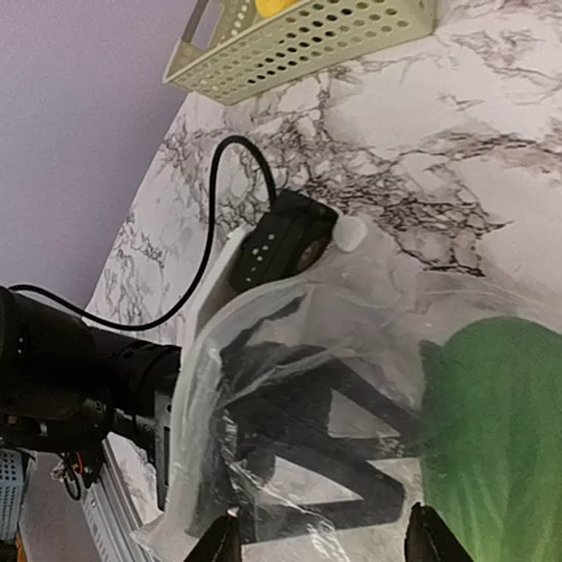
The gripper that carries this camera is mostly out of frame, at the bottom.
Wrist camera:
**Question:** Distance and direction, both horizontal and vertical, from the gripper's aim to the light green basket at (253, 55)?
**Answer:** That's 2.1 inches left and 5.4 inches up.

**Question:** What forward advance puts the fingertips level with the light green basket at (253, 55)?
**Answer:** About 14.3 inches.

